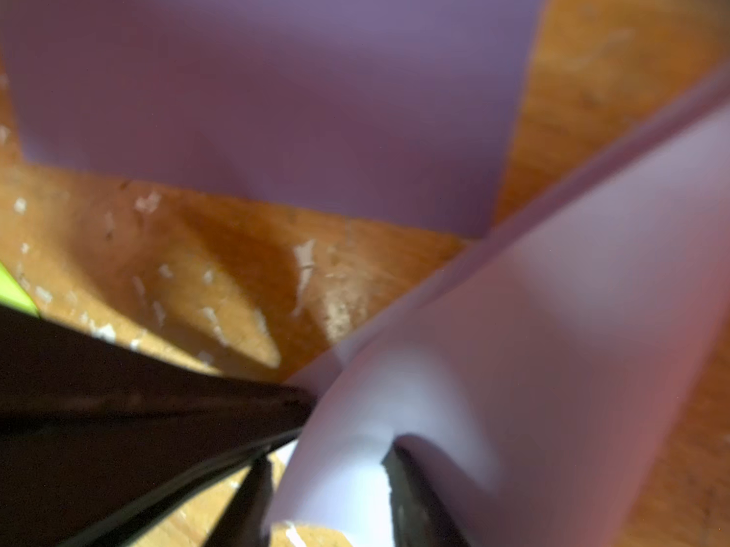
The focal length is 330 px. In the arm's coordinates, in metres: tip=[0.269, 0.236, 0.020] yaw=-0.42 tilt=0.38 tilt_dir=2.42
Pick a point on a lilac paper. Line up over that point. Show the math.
Lilac paper: at (323, 102)
Spot straight below the gripper: (336, 464)
Gap right in the picture ≈ -0.006 m
Gap up in the picture ≈ 0.089 m
Picture right, in the arm's axes = (cos(yaw), sin(yaw)) = (cos(-0.42), sin(-0.42)) = (0.913, -0.408)
Picture up, in the arm's axes = (-sin(yaw), cos(yaw)) = (0.408, 0.913)
Move = gap right × picture right + gap up × picture up = -0.006 × (0.913, -0.408) + 0.089 × (0.408, 0.913) = (0.031, 0.084) m
Target = tip + move = (0.269, 0.236) + (0.031, 0.084) = (0.300, 0.320) m
Length of the move = √(0.031² + 0.084²) = 0.090 m
Lined up before the move (within 0.02 m)? 0.090 ≥ 0.02, so no
